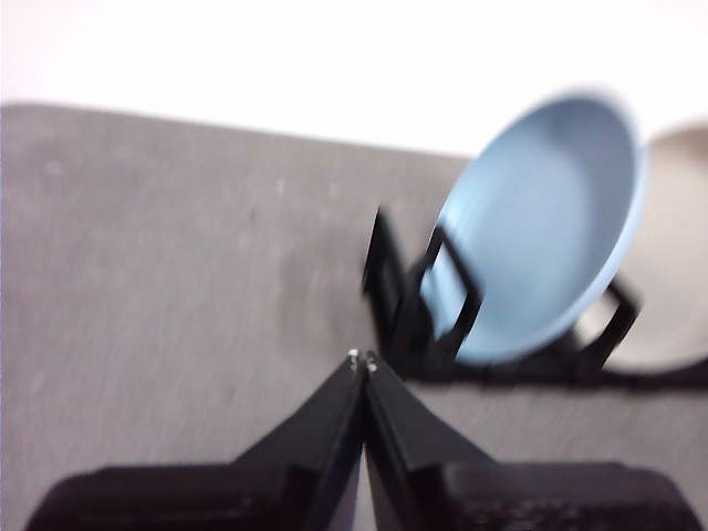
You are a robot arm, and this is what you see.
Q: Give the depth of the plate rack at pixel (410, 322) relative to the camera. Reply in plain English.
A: The plate rack at pixel (410, 322) appears at a camera distance of 33.2cm.
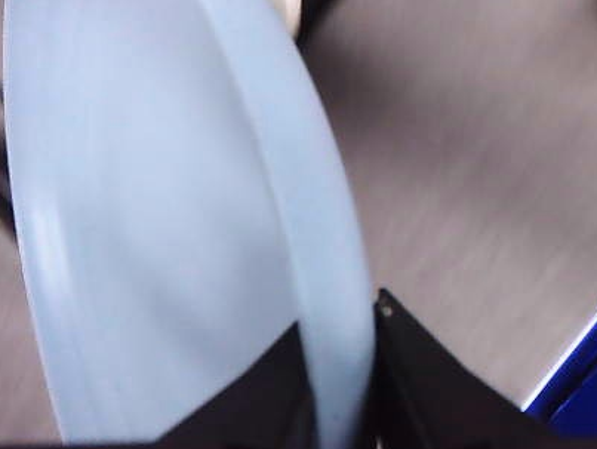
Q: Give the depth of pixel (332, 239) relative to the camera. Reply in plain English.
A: Pixel (332, 239) appears at a camera distance of 10.1cm.
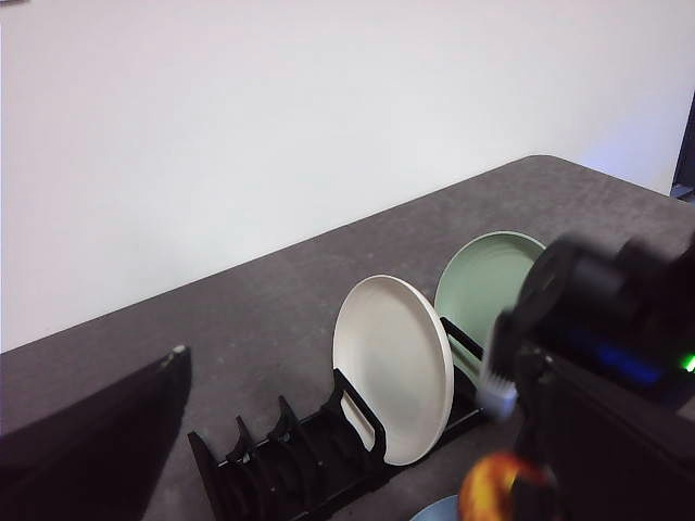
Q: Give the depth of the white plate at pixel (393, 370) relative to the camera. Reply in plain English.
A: The white plate at pixel (393, 370) appears at a camera distance of 55.4cm.
